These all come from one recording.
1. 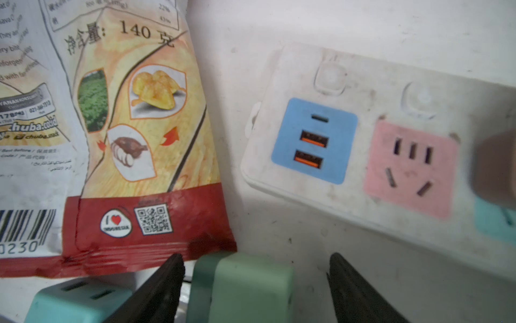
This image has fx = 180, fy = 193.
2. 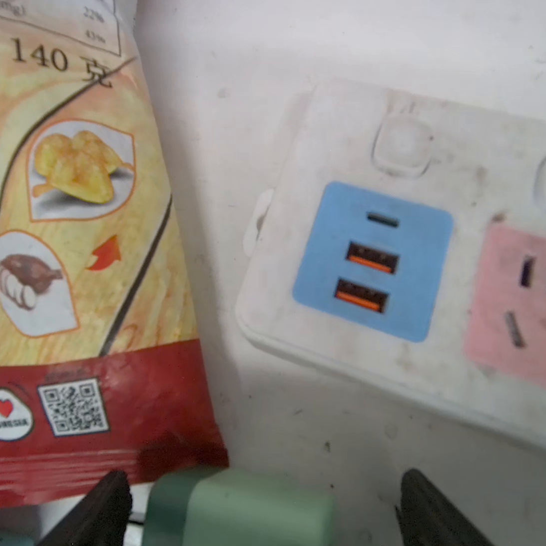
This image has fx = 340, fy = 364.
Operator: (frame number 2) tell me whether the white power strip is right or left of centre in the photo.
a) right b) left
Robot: a
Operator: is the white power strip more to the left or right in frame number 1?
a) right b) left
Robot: a
